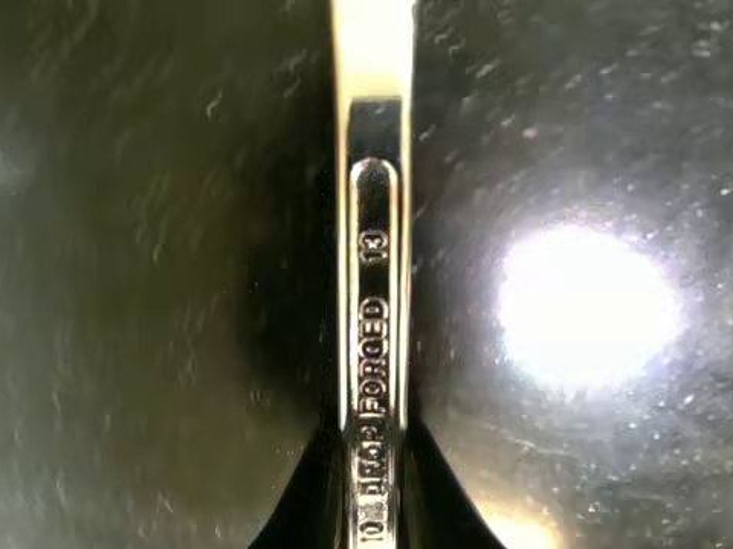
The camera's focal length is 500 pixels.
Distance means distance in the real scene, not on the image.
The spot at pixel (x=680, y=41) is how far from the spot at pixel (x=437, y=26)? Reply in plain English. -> In the real scene, the spot at pixel (x=437, y=26) and the spot at pixel (x=680, y=41) are separated by 1.6 inches, point to point.
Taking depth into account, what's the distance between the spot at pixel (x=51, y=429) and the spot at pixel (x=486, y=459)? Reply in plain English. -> distance from the spot at pixel (x=51, y=429) to the spot at pixel (x=486, y=459) is roughly 3.6 inches
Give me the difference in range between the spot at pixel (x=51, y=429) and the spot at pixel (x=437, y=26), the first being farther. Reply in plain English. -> Taking the spot at pixel (x=437, y=26) as the reference, the spot at pixel (x=51, y=429) is farther away by 0.9 inches.
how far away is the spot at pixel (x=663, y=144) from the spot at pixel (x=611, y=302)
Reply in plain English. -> The distance separating the spot at pixel (x=611, y=302) and the spot at pixel (x=663, y=144) is roughly 1.2 inches.
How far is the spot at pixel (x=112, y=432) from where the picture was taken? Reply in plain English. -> The range from the camera to the spot at pixel (x=112, y=432) is 4.0 inches.
